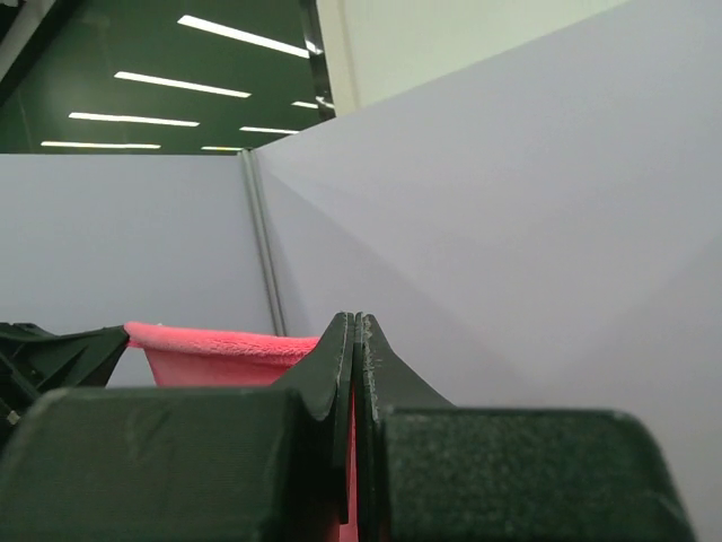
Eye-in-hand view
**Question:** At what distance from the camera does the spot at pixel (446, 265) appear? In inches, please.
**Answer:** 31.7 inches.

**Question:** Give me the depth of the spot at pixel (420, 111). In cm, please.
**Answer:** 78.6 centimeters.

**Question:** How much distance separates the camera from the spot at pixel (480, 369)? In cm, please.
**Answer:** 79.7 centimeters.

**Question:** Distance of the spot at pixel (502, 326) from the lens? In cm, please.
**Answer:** 75.5 centimeters.

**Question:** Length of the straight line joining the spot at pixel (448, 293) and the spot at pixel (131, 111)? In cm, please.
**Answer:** 336.4 centimeters.

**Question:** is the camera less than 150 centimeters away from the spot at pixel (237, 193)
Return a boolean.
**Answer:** True

